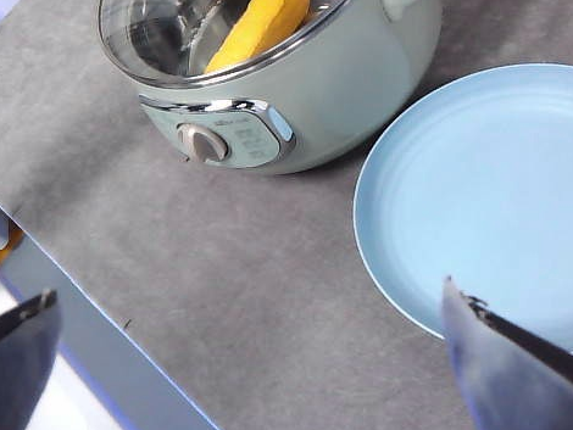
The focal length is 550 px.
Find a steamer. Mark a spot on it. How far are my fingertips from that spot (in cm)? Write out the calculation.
Where the fingertips would meet: pixel (255, 305), depth ≈ 13.4 cm
Steamer: pixel (320, 79), depth ≈ 34.9 cm
Forward = object depth - fingertip depth = 34.9 - 13.4 = 21.5 cm
Right of the fingertips ≈ 4.1 cm
Down from the fingertips ≈ -10.2 cm
Straight-line distance = sqrt(forward^2 + right^2 + down^2) = sqrt(21.5^2 + 4.1^2 + (-10.2)^2) = 24.1 cm
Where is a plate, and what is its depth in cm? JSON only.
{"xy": [515, 202], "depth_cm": 35.7}
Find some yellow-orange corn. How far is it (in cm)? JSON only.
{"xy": [265, 17], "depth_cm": 42.7}
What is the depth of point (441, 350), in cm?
34.0
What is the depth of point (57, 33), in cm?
72.0
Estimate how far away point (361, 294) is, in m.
0.379
